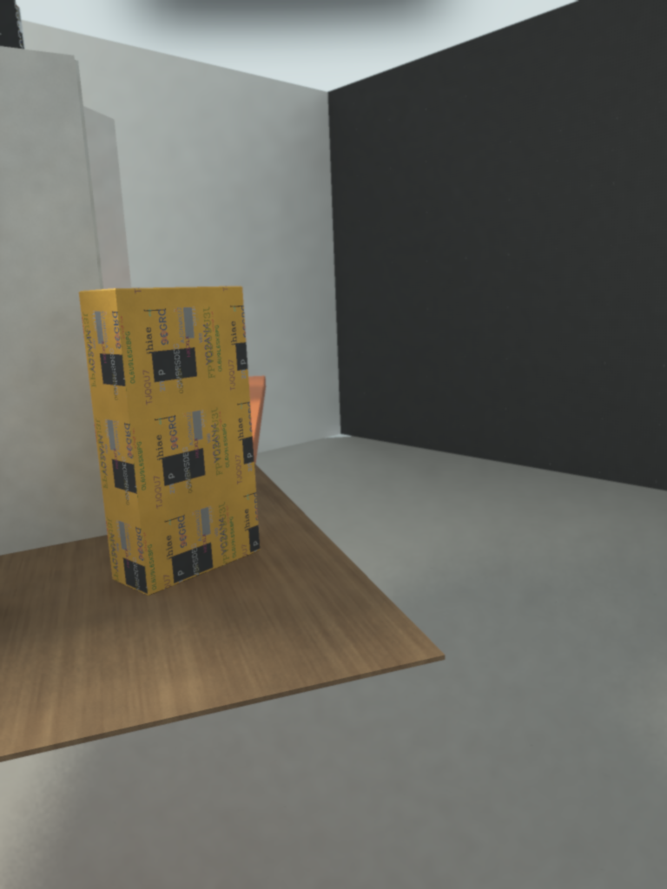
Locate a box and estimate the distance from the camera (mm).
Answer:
(172, 430), 392 mm

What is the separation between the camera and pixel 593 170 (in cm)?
351.7

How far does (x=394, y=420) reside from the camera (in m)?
4.868

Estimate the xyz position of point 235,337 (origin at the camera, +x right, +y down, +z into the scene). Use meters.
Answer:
(-0.061, -0.067, 0.420)

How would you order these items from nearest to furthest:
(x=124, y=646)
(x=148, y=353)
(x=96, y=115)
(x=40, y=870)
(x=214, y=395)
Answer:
(x=124, y=646) → (x=148, y=353) → (x=214, y=395) → (x=96, y=115) → (x=40, y=870)

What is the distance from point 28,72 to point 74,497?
282 mm

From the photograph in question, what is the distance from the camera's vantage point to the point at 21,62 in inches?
16.72

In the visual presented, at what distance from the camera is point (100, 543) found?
19.02 inches

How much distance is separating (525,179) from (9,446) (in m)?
3.897

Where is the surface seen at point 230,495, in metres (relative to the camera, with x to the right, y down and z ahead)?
(-0.066, 0.033, 0.431)

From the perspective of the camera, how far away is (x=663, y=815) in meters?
1.379

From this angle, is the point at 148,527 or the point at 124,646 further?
the point at 148,527

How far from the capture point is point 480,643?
6.822 feet

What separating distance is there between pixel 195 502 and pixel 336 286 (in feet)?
15.789

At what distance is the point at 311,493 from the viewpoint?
3743mm

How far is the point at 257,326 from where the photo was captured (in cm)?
463.4

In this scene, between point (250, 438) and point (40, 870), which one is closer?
point (250, 438)

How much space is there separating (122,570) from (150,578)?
0.026m
